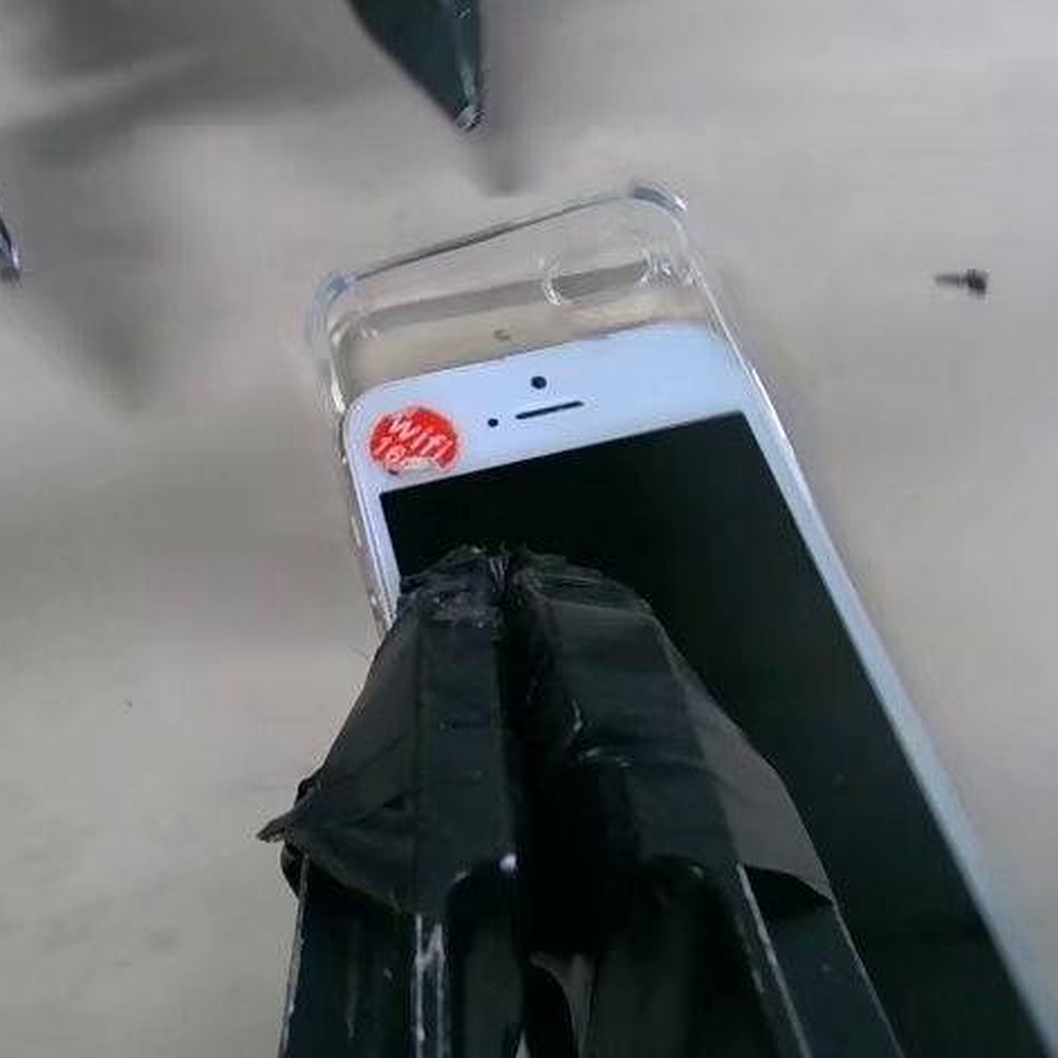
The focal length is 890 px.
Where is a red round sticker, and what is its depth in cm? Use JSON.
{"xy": [413, 440], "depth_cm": 11.9}
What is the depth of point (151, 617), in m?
0.119
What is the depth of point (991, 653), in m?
0.114
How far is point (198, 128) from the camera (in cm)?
15.0
